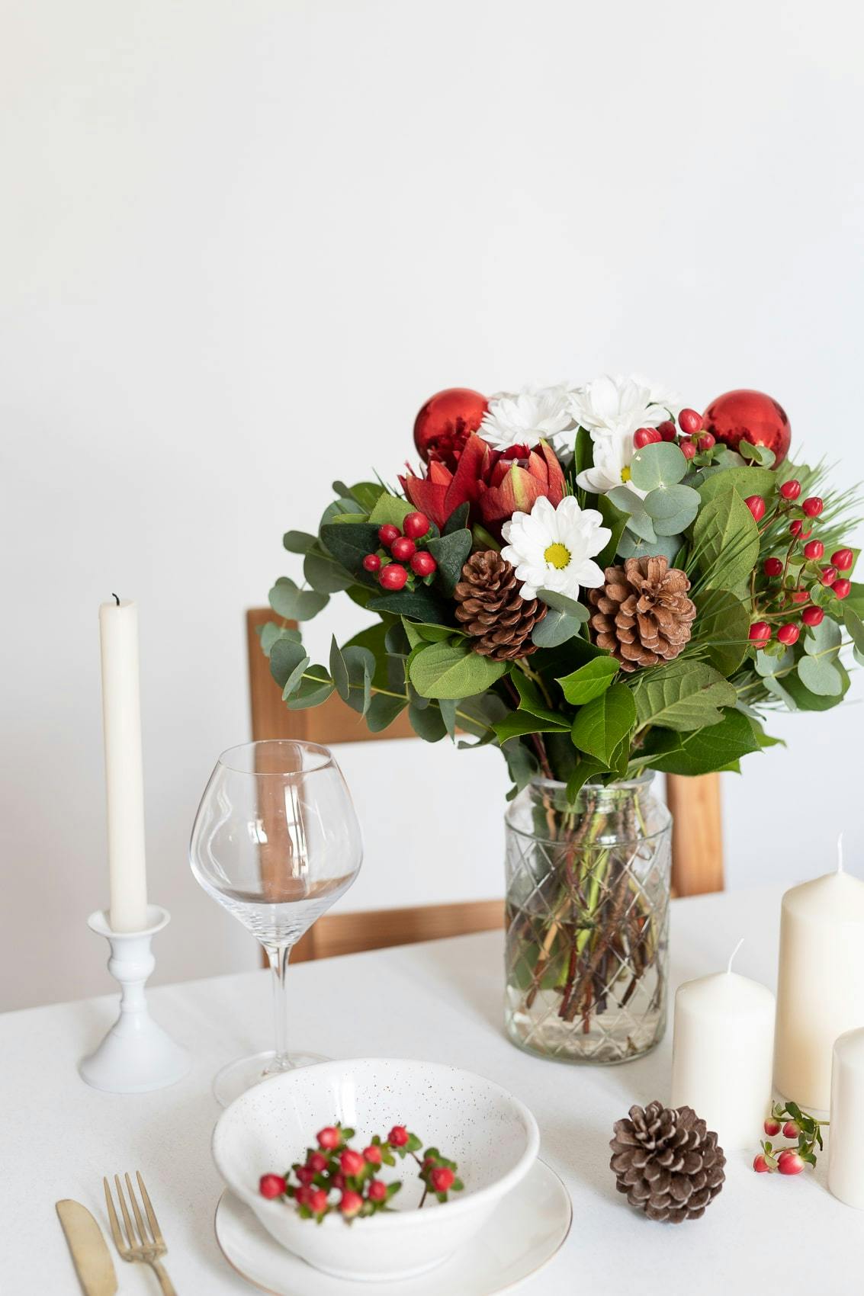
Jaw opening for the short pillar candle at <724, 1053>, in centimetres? 5 centimetres
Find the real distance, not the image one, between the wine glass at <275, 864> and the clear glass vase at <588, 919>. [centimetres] 20 centimetres
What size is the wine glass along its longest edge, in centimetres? 19 centimetres
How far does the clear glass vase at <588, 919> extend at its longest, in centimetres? 17 centimetres
